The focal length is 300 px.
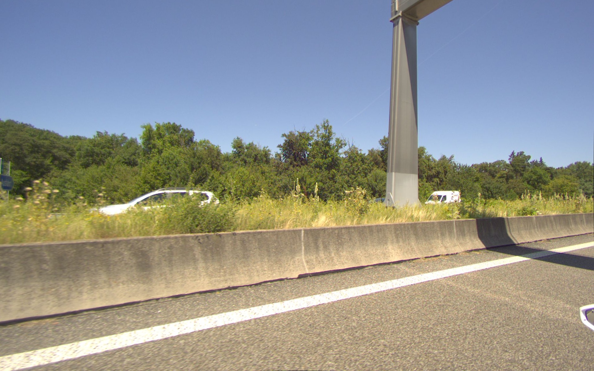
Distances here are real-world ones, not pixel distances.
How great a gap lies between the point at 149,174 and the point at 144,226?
43.5 meters

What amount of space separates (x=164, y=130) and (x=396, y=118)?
60.1m

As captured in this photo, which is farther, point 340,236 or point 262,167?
point 262,167

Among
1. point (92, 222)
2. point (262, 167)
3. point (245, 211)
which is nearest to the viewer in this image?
point (92, 222)

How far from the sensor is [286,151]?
63.0 meters

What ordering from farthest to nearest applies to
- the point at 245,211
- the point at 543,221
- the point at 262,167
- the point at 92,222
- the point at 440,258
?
the point at 262,167 > the point at 543,221 > the point at 440,258 > the point at 245,211 > the point at 92,222

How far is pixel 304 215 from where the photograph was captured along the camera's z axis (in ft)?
20.9

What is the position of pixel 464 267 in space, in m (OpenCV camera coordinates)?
(3.20, 1.48, 5.90)

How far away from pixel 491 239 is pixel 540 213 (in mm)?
3598

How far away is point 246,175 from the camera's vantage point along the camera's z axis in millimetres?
46599

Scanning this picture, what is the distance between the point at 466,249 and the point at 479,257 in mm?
793

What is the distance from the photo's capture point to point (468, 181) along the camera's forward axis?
65183 millimetres

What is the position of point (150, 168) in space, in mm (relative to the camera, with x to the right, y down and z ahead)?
(-21925, -2768, 44776)

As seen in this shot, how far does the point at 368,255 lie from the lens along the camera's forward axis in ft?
19.7

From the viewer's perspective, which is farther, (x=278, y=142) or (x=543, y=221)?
(x=278, y=142)

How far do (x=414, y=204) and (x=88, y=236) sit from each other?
7.49m

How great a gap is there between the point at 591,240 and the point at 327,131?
51.3 metres

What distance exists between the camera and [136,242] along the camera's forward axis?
3986 millimetres

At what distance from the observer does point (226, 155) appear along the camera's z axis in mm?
58544

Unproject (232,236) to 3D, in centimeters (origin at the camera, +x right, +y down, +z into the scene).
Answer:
(-102, 72, 465)

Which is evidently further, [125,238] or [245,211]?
[245,211]

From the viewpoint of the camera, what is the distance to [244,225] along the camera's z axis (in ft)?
16.5

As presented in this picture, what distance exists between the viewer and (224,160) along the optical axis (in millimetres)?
55137
